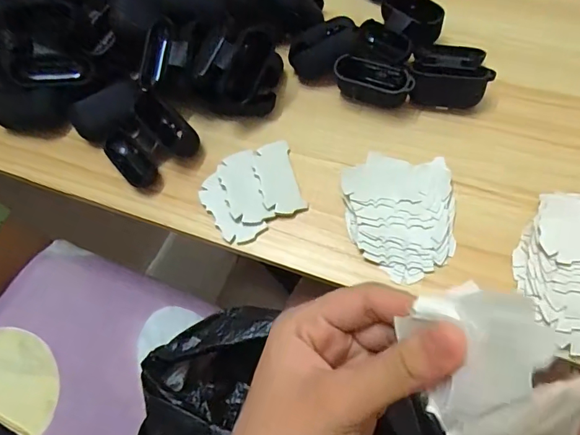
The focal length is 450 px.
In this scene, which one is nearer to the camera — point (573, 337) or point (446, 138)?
point (573, 337)

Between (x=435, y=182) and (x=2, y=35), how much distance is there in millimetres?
399

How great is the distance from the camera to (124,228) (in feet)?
3.163

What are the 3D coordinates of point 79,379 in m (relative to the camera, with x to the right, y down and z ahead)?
(-0.221, 0.171, 0.497)

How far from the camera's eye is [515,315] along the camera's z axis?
5.42 inches

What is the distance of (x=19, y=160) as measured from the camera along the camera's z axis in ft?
1.379

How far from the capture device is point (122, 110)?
0.405 metres

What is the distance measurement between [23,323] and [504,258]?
1.604 feet

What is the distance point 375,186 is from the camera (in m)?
0.350

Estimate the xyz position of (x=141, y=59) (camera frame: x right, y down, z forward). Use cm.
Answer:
(-12.7, -13.7, 40.2)

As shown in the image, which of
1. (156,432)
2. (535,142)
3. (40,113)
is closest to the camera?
(156,432)

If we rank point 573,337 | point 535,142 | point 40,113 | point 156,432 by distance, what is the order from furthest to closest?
1. point 40,113
2. point 535,142
3. point 156,432
4. point 573,337

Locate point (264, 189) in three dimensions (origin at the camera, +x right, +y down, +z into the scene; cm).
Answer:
(-2.0, -2.3, 37.4)

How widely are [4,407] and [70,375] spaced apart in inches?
2.47

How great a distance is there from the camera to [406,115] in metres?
0.397

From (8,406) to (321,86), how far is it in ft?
1.457

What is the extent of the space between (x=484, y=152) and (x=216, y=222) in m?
0.234

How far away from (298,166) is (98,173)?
171 millimetres

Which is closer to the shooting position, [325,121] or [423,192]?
[423,192]

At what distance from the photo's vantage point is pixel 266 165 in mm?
385

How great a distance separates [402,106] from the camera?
0.401 meters

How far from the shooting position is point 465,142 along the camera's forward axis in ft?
1.252
